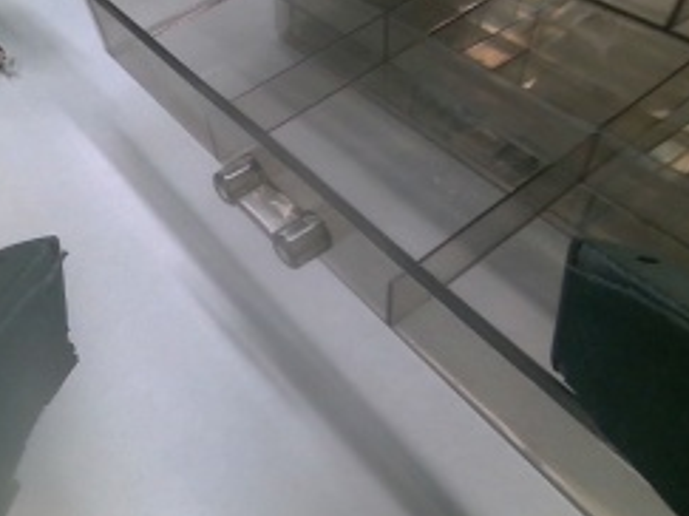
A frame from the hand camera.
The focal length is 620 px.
### the depth at the surface at [103, 197]? [mm]
approx. 203 mm

### Tell me how far it is between the surface at [318, 129] and the drawer located at [392, 129]. [mm]
approx. 27 mm

### is the camera less than 97 mm away from the drawer located at [392, 129]
no

### Can you measure the surface at [528, 423] to the surface at [548, 123]? [mm]
approx. 111 mm

### Say how far the surface at [452, 157] is from the surface at [562, 435]. [mm]
approx. 144 mm

### Okay, the surface at [528, 423] versus the surface at [452, 157]: which one's closer to the camera?
the surface at [528, 423]

